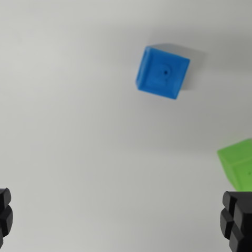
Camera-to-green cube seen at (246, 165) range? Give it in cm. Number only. 37.7
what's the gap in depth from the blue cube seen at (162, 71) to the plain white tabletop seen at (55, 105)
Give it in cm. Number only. 6.2
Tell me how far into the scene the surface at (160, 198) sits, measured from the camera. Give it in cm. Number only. 45.5
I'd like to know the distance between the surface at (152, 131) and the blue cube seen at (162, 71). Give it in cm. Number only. 10.9
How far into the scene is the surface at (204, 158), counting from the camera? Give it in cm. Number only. 43.2
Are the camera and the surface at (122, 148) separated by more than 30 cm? Yes
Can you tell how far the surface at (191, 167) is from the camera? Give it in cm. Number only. 43.8
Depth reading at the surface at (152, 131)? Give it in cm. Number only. 41.9
